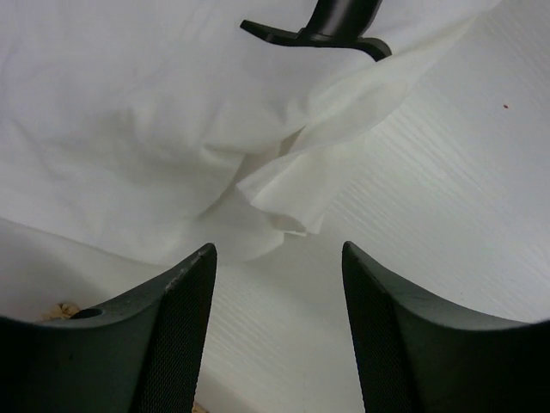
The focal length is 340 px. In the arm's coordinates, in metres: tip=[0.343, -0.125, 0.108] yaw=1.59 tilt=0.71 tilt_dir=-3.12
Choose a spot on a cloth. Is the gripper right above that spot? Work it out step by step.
Cloth: pixel (163, 132)
Going straight down, the gripper lands at: (278, 210)
Offset right in the picture ≈ -0.079 m
Offset up in the picture ≈ 0.057 m
Picture right, in the arm's axes = (cos(yaw), sin(yaw)) = (cos(1.59), sin(1.59)) = (-0.019, 1.000)
Picture up, in the arm's axes = (-sin(yaw), cos(yaw)) = (-1.000, -0.019)
Move = offset right × picture right + offset up × picture up = -0.079 × (-0.019, 1.000) + 0.057 × (-1.000, -0.019) = (-0.055, -0.080) m
Goal = tip + move = (0.343, -0.125) + (-0.055, -0.080) = (0.288, -0.205) m
Length of the move = √((-0.055)² + (-0.080)²) = 0.097 m
Lined up (within 0.02 m)? 0.097 ≥ 0.02, so no
